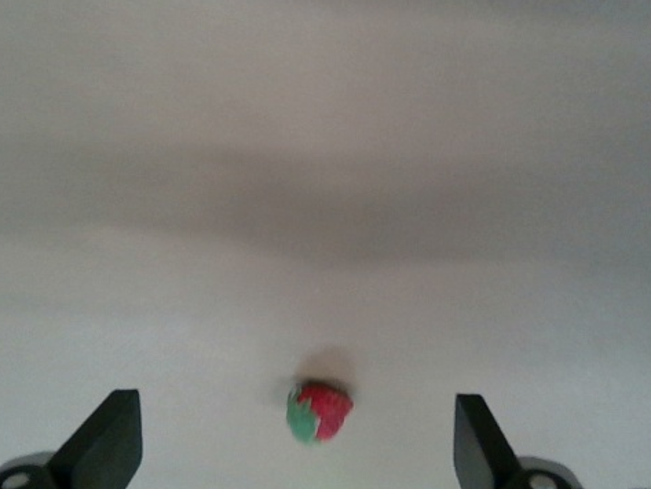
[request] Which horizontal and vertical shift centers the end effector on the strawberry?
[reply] 2 mm to the right, then 61 mm down
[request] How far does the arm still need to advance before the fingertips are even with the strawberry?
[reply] 110 mm
